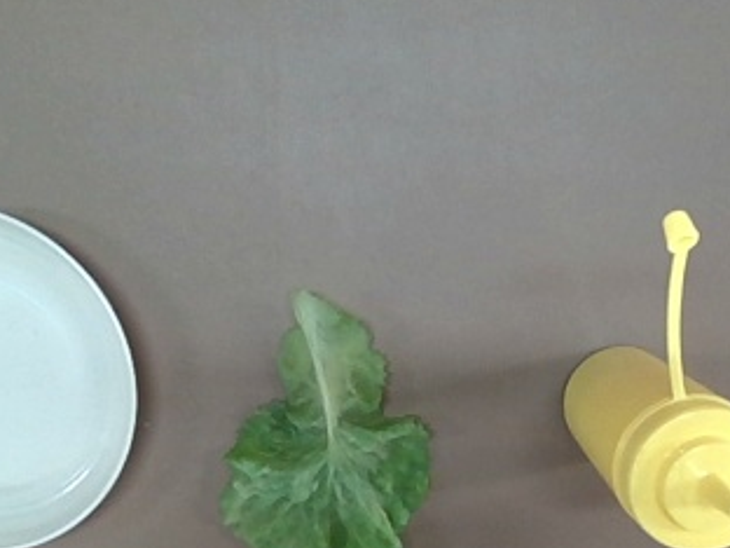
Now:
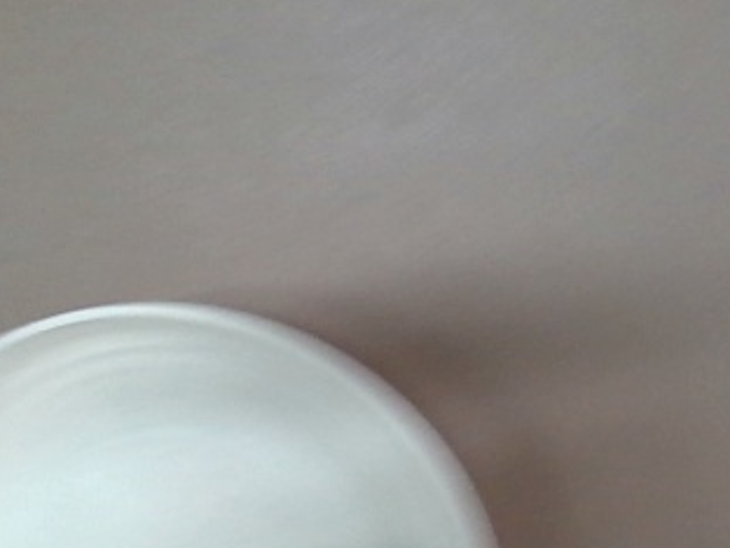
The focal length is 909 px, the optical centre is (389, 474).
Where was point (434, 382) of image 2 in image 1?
[129, 285]
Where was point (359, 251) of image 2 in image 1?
[99, 205]
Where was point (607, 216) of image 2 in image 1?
[231, 216]
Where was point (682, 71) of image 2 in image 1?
[278, 149]
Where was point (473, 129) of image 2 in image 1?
[168, 155]
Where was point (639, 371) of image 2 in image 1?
[240, 302]
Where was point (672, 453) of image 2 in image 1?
[253, 351]
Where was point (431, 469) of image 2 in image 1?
[113, 328]
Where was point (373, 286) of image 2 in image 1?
[104, 225]
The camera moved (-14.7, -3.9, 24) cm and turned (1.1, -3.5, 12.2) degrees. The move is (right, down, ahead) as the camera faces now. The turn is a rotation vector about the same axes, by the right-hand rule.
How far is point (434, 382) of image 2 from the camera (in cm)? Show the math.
In image 1: (129, 285)
Lens distortion: small
Without the rotation = (129, 285) rotated by (-1.1, 3.5, -12.2) degrees = (157, 358)
Shift in x = 157 - 434 = -277 px
Pixels from centre = 157 - 389 = -232 px
Depth = (focal length * move right - pixels from centre * move ahead) / shift = (909 * (-14.7) - (-232) * 24) / (-277) = (-13362.3 - (-5568)) / (-277) = -7794.3 / (-277) = 28.1 cm
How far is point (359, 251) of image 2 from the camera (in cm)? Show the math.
In image 1: (99, 205)
Lens distortion: small
Without the rotation = (99, 205) rotated by (-1.1, 3.5, -12.2) degrees = (113, 288)
Shift in x = 113 - 359 = -246 px
Pixels from centre = 113 - 389 = -276 px
Depth = (focal length * move right - pixels from centre * move ahead) / shift = (909 * (-14.7) - (-276) * 24) / (-246) = (-13362.3 - (-6624)) / (-246) = -6738.3 / (-246) = 27.4 cm
